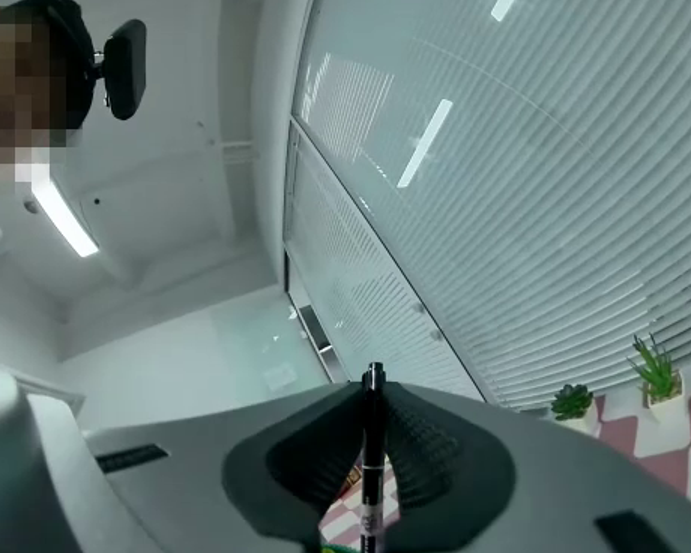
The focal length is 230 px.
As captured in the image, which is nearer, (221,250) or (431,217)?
(431,217)

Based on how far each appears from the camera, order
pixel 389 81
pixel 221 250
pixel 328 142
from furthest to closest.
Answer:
pixel 221 250 → pixel 328 142 → pixel 389 81

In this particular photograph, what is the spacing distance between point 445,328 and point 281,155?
4.602 ft

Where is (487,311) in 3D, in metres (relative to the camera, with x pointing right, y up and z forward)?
(0.333, -0.086, 0.470)

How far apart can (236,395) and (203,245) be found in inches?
80.74

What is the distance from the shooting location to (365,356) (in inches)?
46.20

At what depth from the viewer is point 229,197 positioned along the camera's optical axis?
2.467 meters

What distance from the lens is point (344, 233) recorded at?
96.7cm

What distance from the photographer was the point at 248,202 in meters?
2.830

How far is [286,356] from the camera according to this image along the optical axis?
2311 mm

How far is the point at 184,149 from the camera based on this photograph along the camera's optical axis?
1779 mm

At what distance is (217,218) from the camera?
2.655m

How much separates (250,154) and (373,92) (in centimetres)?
199.1

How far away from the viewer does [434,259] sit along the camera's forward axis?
22.52 inches

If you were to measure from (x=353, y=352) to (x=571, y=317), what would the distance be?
114.3 centimetres

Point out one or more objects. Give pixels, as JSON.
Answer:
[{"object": "pen", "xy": [371, 489]}]

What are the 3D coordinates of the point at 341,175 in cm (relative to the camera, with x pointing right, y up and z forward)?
(-2.1, 39.7, 85.0)

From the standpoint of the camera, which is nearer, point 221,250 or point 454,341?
point 454,341
